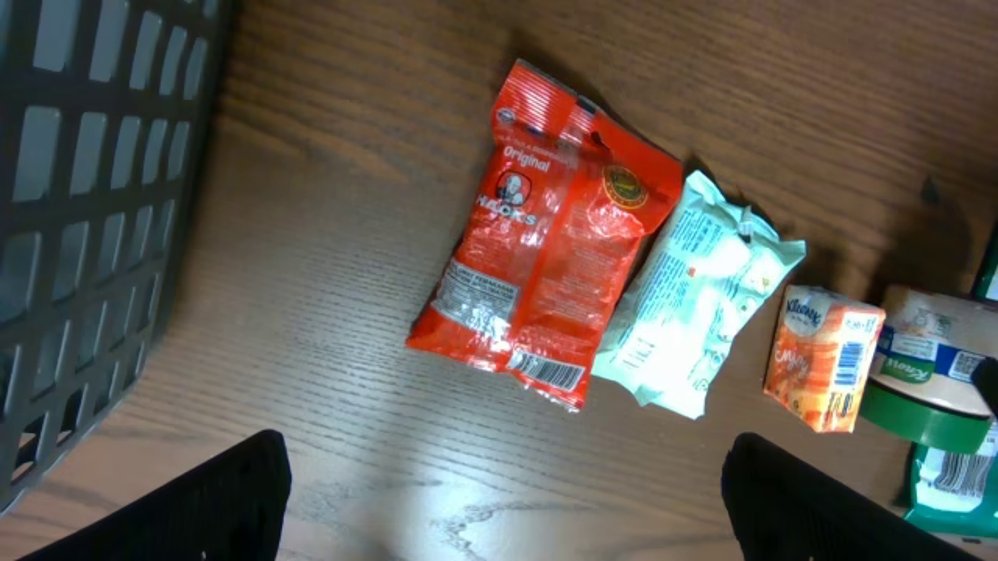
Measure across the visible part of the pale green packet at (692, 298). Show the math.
True size ≈ 12.6 cm
Edge pixels: (633, 391), (749, 210)
Apparent size = √((749 - 633)² + (391 - 210)²) = 215 px
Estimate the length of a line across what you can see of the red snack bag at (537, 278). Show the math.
True size ≈ 14.9 cm
Edge pixels: (502, 370), (601, 113)
Apparent size = √((601 - 502)² + (370 - 113)²) = 275 px
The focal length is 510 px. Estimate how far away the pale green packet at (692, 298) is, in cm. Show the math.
Depth = focal length × true size / apparent size = 510 × 12.6 / 215 = 29.9 cm
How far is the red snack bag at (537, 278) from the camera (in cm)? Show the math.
Depth = focal length × true size / apparent size = 510 × 14.9 / 275 = 27.6 cm
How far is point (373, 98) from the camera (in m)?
0.274
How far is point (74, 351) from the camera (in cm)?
18.7
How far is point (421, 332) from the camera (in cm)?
28.4
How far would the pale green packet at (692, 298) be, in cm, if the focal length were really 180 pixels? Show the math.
Depth = focal length × true size / apparent size = 180 × 12.6 / 215 = 10.5 cm
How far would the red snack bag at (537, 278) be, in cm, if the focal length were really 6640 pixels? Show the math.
Depth = focal length × true size / apparent size = 6640 × 14.9 / 275 = 359.8 cm
